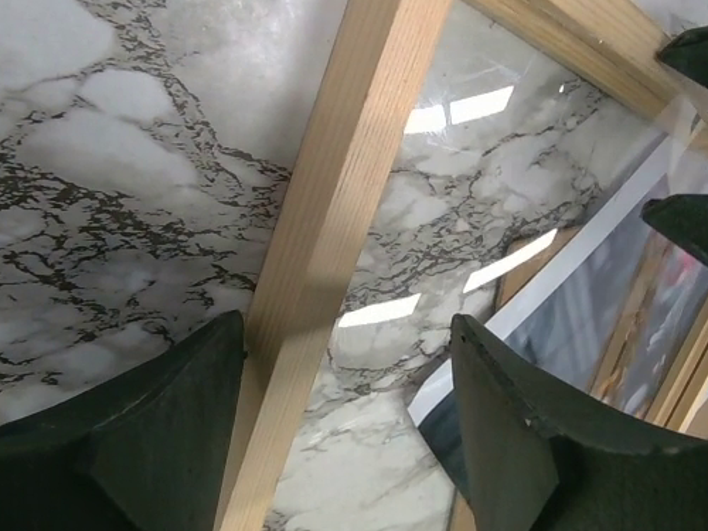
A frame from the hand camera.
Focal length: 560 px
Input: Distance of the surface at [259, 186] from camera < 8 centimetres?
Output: no
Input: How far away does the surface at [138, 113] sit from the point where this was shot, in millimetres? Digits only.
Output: 119
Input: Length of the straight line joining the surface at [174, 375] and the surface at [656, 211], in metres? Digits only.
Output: 0.126
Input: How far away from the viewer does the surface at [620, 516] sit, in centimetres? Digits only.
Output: 5.3
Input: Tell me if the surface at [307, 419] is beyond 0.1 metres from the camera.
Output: yes
